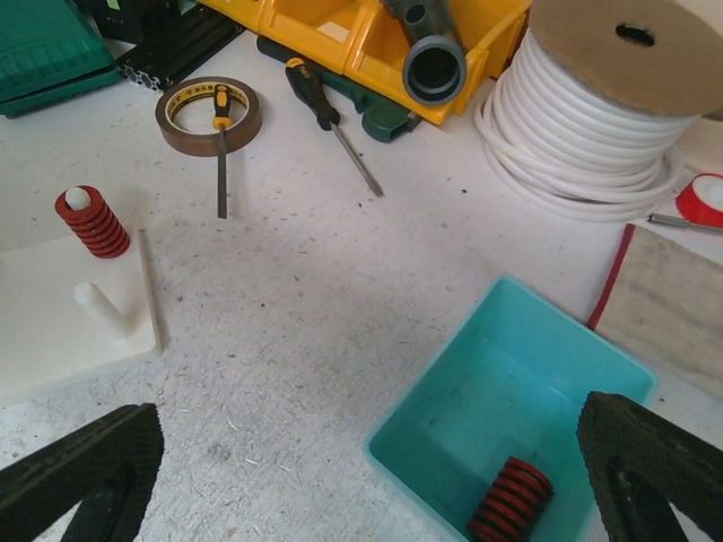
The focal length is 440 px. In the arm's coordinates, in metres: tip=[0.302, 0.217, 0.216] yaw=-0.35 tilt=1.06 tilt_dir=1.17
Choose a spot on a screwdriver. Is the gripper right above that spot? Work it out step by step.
Screwdriver: at (305, 81)
Going straight down, the gripper lands at: (334, 511)
Gap right in the image ≈ -0.046 m
Gap up in the image ≈ 0.382 m
Image right, in the arm's axes = (cos(yaw), sin(yaw)) = (cos(-0.35), sin(-0.35)) = (0.939, -0.343)
Image up, in the arm's axes = (-sin(yaw), cos(yaw)) = (0.343, 0.939)
Move = gap right · image right + gap up · image up = -0.046 · (0.939, -0.343) + 0.382 · (0.343, 0.939) = (0.088, 0.374) m
Target = tip + move = (0.302, 0.217) + (0.088, 0.374) = (0.390, 0.591) m
Length of the move = √(0.088² + 0.374²) = 0.384 m
Lined up (within 0.02 m)? 0.384 ≥ 0.02, so no
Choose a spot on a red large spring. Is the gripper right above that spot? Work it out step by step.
Red large spring: at (508, 513)
Going straight down, the gripper lands at: (334, 511)
Gap right in the image ≈ 0.097 m
Gap up in the image ≈ -0.002 m
Image right, in the arm's axes = (cos(yaw), sin(yaw)) = (cos(-0.35), sin(-0.35)) = (0.939, -0.343)
Image up, in the arm's axes = (-sin(yaw), cos(yaw)) = (0.343, 0.939)
Move = gap right · image right + gap up · image up = 0.097 · (0.939, -0.343) + (-0.002) · (0.343, 0.939) = (0.090, -0.035) m
Target = tip + move = (0.302, 0.217) + (0.090, -0.035) = (0.392, 0.182) m
Length of the move = √(0.090² + (-0.035)²) = 0.097 m
Lined up (within 0.02 m)? 0.097 ≥ 0.02, so no
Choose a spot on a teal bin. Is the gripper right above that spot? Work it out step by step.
Teal bin: at (503, 392)
Going straight down, the gripper lands at: (334, 511)
Gap right in the image ≈ 0.117 m
Gap up in the image ≈ 0.077 m
Image right, in the arm's axes = (cos(yaw), sin(yaw)) = (cos(-0.35), sin(-0.35)) = (0.939, -0.343)
Image up, in the arm's axes = (-sin(yaw), cos(yaw)) = (0.343, 0.939)
Move = gap right · image right + gap up · image up = 0.117 · (0.939, -0.343) + 0.077 · (0.343, 0.939) = (0.136, 0.032) m
Target = tip + move = (0.302, 0.217) + (0.136, 0.032) = (0.438, 0.249) m
Length of the move = √(0.136² + 0.032²) = 0.140 m
Lined up (within 0.02 m)? 0.140 ≥ 0.02, so no
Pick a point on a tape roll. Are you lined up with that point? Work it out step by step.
Tape roll: at (192, 143)
Going straight down, the gripper lands at: (334, 511)
Gap right in the image ≈ -0.143 m
Gap up in the image ≈ 0.295 m
Image right, in the arm's axes = (cos(yaw), sin(yaw)) = (cos(-0.35), sin(-0.35)) = (0.939, -0.343)
Image up, in the arm's axes = (-sin(yaw), cos(yaw)) = (0.343, 0.939)
Move = gap right · image right + gap up · image up = -0.143 · (0.939, -0.343) + 0.295 · (0.343, 0.939) = (-0.033, 0.326) m
Target = tip + move = (0.302, 0.217) + (-0.033, 0.326) = (0.269, 0.543) m
Length of the move = √((-0.033)² + 0.326²) = 0.328 m
Lined up (within 0.02 m)? 0.328 ≥ 0.02, so no
